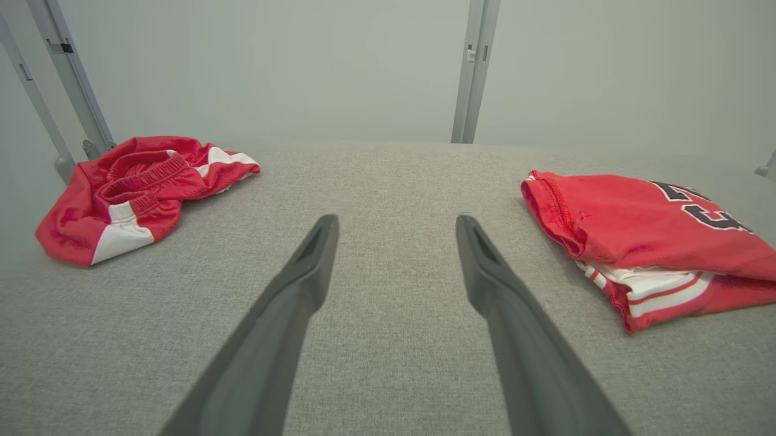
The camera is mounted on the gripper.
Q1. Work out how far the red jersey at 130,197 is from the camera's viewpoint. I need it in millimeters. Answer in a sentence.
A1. Looking through the camera, the red jersey at 130,197 is about 292 millimetres away.

